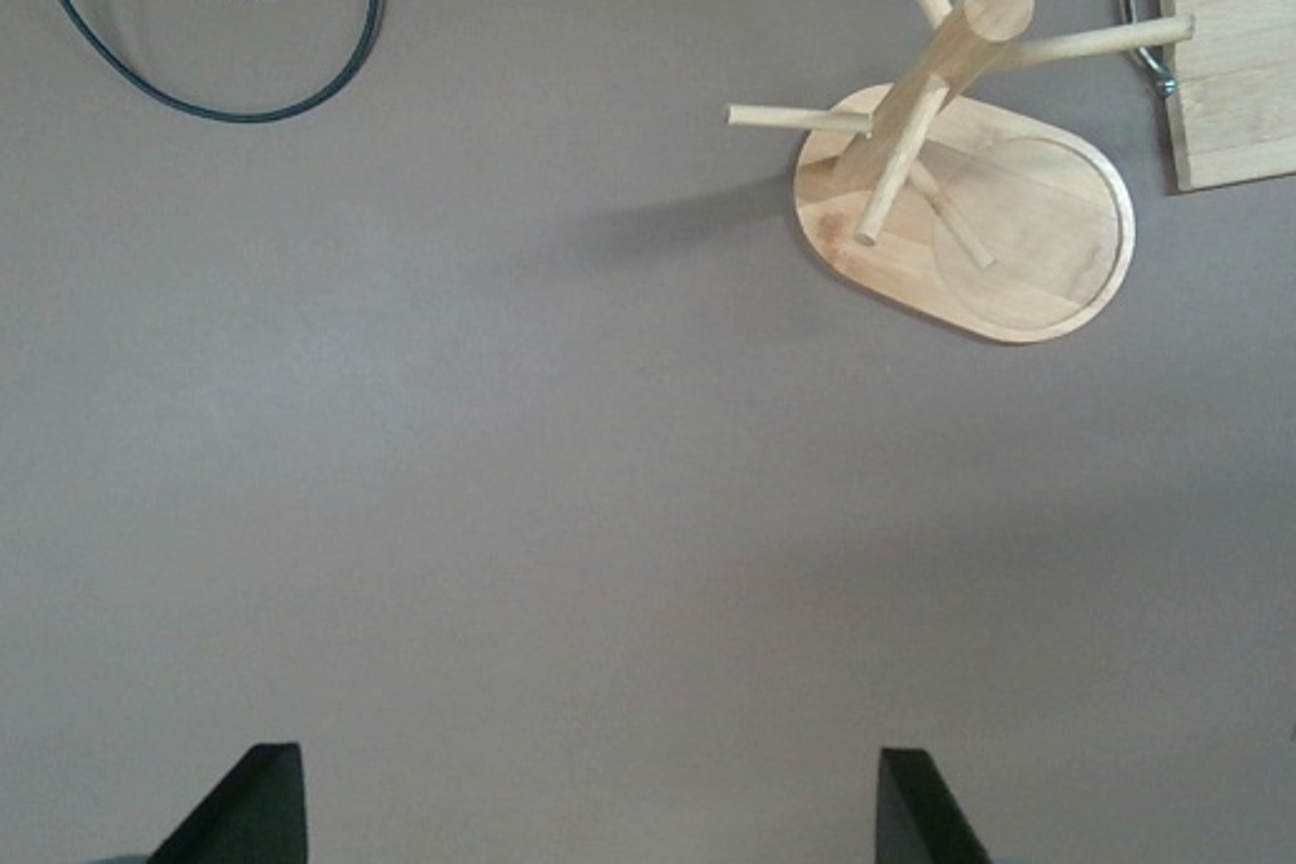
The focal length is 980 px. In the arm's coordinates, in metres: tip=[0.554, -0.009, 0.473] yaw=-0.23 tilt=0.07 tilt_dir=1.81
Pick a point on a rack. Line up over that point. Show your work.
Rack: pixel (943, 79)
Going straight down, the gripper lands at: (661, 515)
Offset right in the image: about 0.122 m
Offset up in the image: about 0.196 m
Image right, in the arm's axes = (cos(yaw), sin(yaw)) = (cos(-0.23), sin(-0.23)) = (0.974, -0.228)
Image up, in the arm's axes = (-sin(yaw), cos(yaw)) = (0.228, 0.974)
Move = offset right * image right + offset up * image up = 0.122 * (0.974, -0.228) + 0.196 * (0.228, 0.974) = (0.164, 0.163) m
Goal = tip + move = (0.554, -0.009) + (0.164, 0.163) = (0.718, 0.154) m
Distance to move = sqrt(0.164^2 + 0.163^2) = 0.231 m
Lined up to begin with (within 0.02 m)? 0.231 >= 0.02, so no
